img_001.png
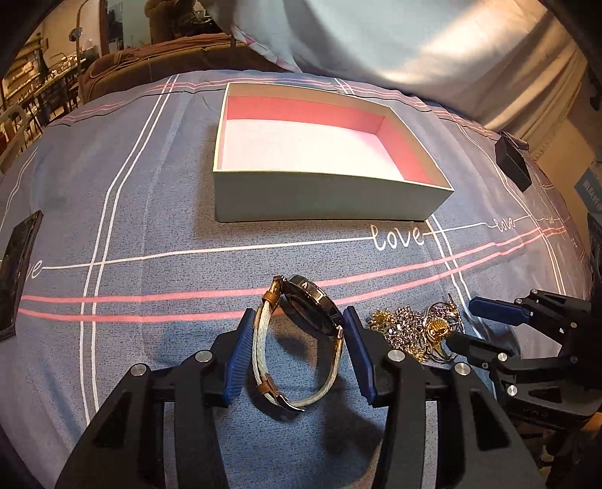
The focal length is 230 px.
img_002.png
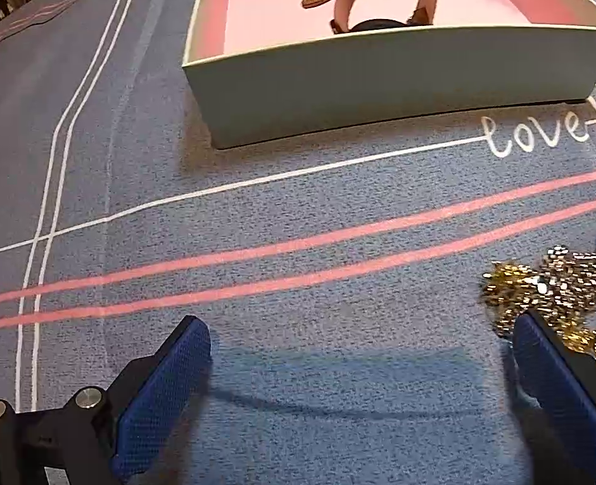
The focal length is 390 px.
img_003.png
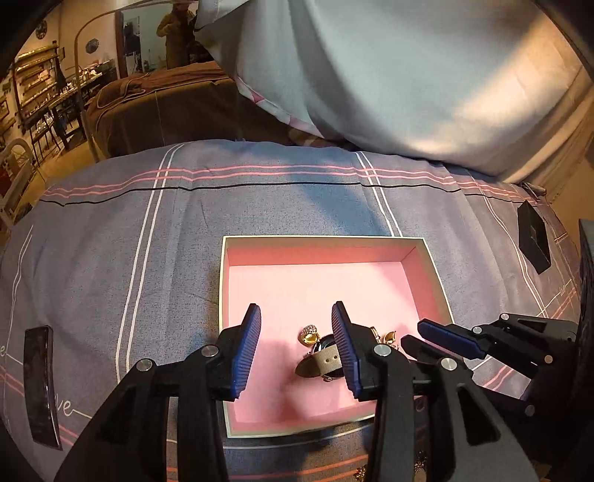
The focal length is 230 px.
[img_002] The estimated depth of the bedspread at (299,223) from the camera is 6 inches.
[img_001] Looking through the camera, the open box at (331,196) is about 6 inches away.
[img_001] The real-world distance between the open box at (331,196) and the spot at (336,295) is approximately 3 inches.
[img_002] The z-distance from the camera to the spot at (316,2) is 6 inches.
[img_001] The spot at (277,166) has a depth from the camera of 8 inches.
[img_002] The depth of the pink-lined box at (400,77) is 6 inches.
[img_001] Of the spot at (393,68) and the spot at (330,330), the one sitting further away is the spot at (393,68).
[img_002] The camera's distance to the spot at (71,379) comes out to 5 inches.
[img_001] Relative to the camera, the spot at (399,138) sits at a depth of 9 inches.
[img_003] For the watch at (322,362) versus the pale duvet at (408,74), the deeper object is the pale duvet.
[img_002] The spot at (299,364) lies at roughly 5 inches from the camera.
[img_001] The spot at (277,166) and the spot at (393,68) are 17 inches apart.
